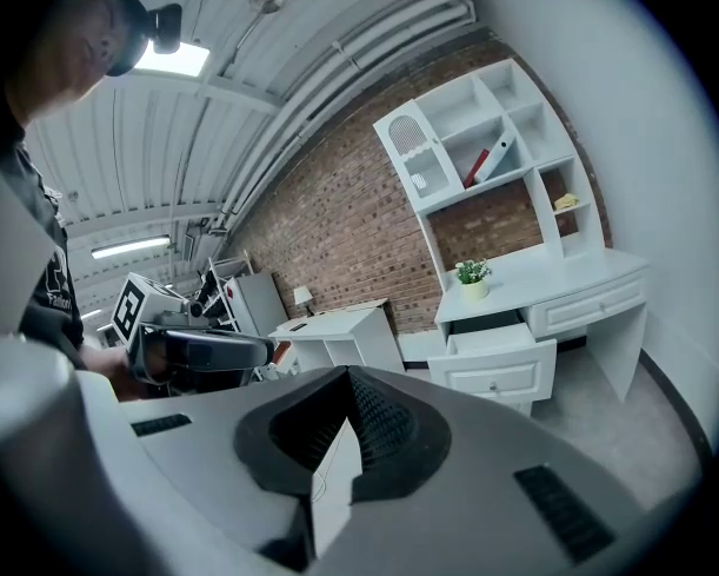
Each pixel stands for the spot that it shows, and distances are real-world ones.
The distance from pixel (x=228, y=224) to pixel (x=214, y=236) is 0.54 m.
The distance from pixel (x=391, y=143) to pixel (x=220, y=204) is 2.90 m.
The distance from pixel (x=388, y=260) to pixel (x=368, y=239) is 0.26 m.
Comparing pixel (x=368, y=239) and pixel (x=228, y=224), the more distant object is pixel (x=228, y=224).
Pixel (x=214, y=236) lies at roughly 2.56 m from the camera.
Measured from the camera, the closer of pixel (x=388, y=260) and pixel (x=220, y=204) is pixel (x=388, y=260).
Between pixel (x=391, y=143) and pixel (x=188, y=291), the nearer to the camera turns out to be pixel (x=391, y=143).
